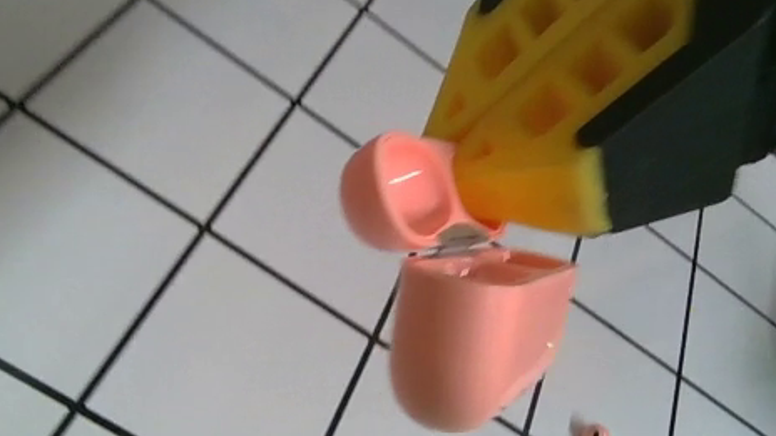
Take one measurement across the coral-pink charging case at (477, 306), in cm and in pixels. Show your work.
Physical size ≈ 5.3 cm
Edges: (429, 138), (505, 405)
Size in the image = sqrt((505 - 429)^2 + (405 - 138)^2) = 278 px
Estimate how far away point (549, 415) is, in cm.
37.0
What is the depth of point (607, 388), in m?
0.398
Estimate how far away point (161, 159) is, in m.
0.322
